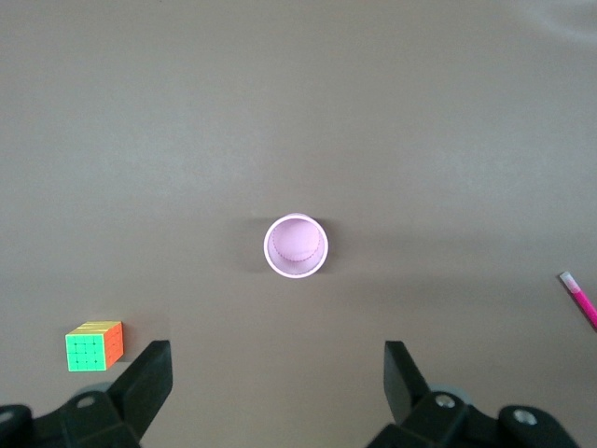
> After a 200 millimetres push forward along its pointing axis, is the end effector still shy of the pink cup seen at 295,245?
Yes.
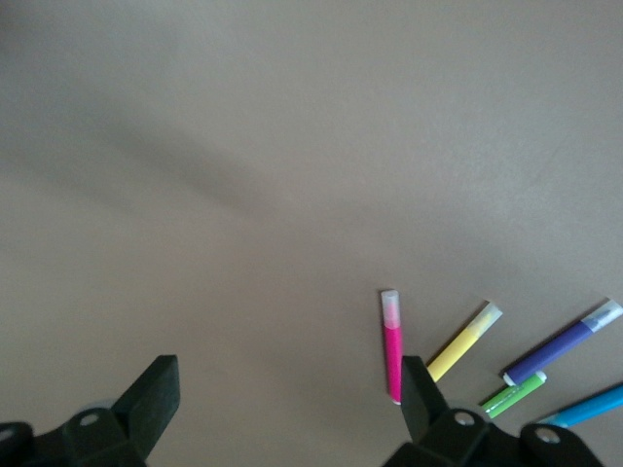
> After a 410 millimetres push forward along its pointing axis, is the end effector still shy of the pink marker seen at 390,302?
No.
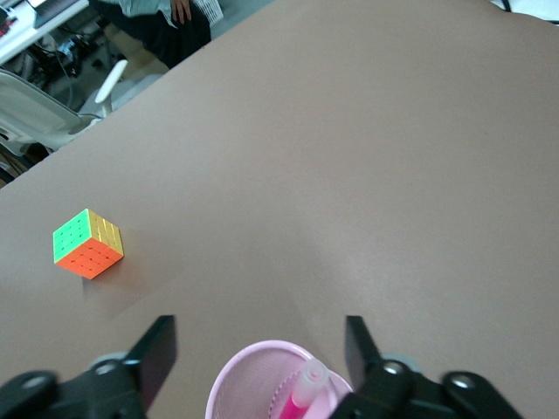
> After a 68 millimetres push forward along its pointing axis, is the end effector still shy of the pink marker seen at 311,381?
No.
